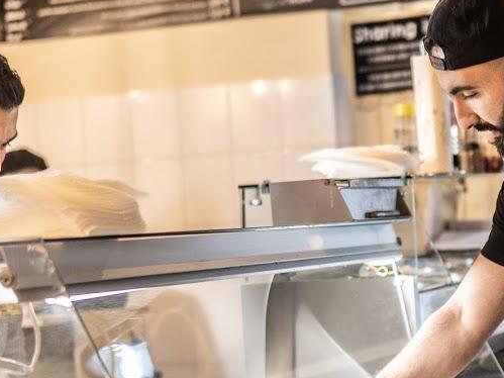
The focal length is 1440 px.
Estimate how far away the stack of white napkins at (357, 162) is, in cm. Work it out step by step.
Edges: (304, 163), (414, 158)
Actual size ≈ 28.7 cm
Apparent size = √((414 − 304)² + (163 − 158)²) = 110 px
Distance = focal length × actual size / apparent size = 1440 × 28.7 / 110 = 375.7 cm
